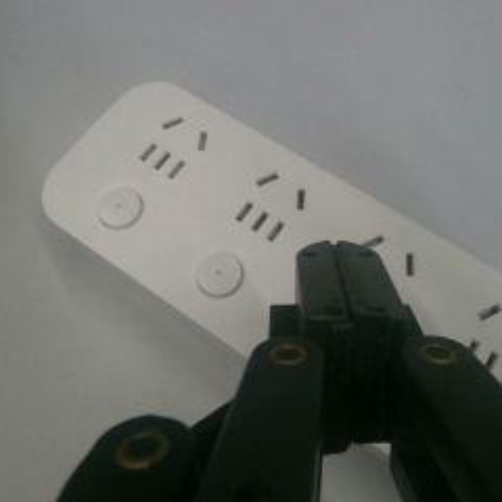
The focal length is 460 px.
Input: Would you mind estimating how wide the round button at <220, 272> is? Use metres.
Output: 0.014 m.
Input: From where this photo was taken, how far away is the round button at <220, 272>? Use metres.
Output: 0.145 m.
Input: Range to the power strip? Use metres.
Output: 0.155 m.
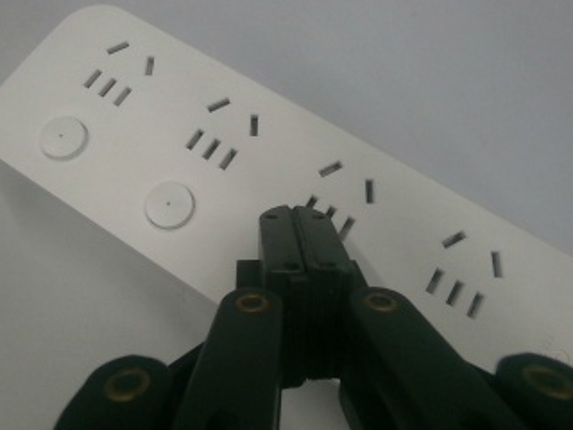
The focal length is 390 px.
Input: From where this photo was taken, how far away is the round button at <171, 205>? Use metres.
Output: 0.117 m.
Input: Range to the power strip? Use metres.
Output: 0.124 m.
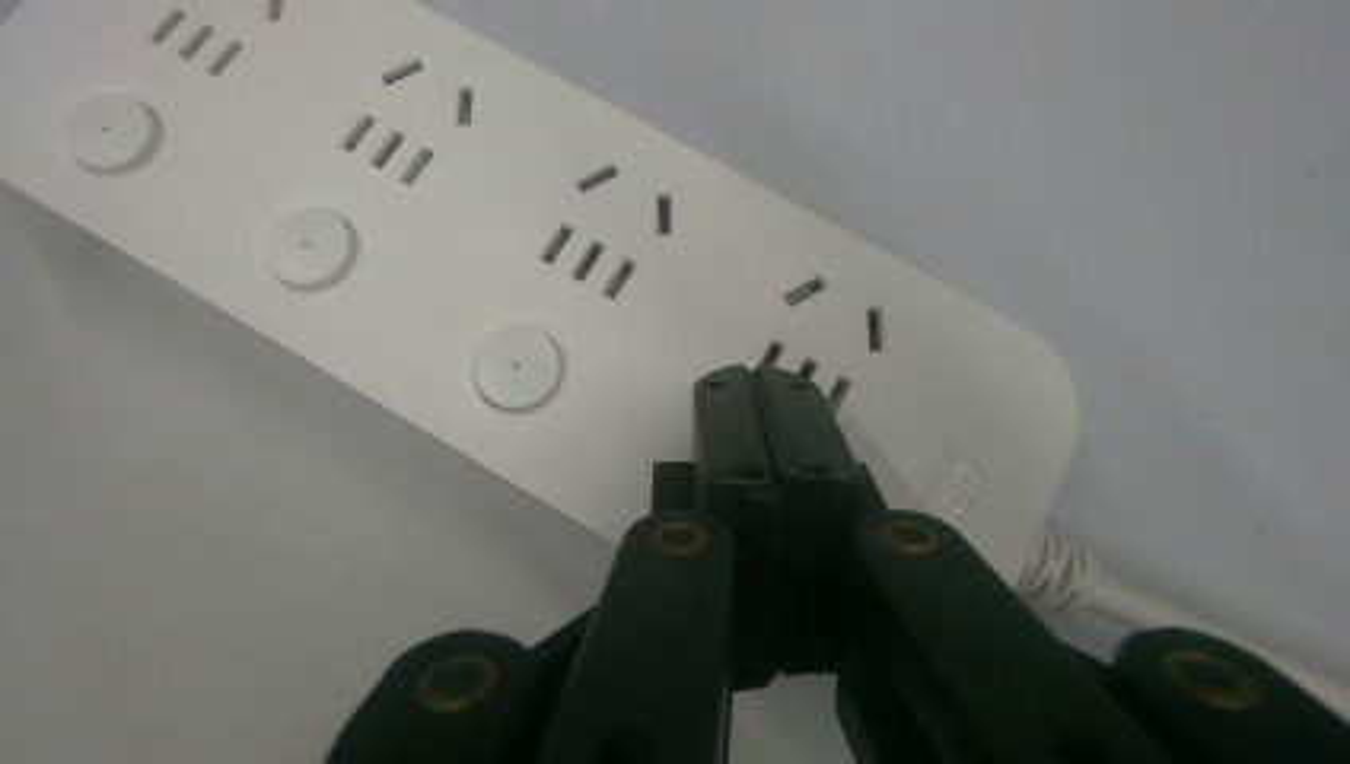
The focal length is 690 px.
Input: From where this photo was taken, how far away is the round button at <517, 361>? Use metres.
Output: 0.115 m.
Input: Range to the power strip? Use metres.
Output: 0.120 m.
